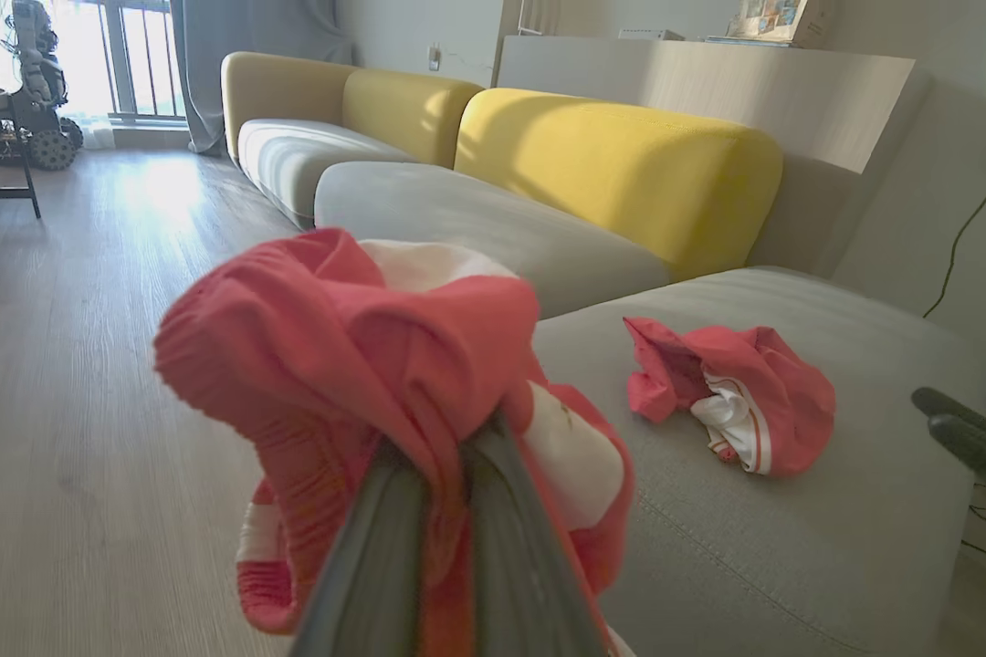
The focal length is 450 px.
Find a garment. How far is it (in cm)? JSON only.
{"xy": [719, 372], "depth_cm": 43.8}
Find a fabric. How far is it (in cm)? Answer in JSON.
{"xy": [658, 174], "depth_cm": 113.4}
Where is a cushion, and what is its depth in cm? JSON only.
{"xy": [394, 202], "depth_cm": 122.4}
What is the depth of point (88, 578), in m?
0.586
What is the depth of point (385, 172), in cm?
143.6
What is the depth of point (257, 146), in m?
2.125
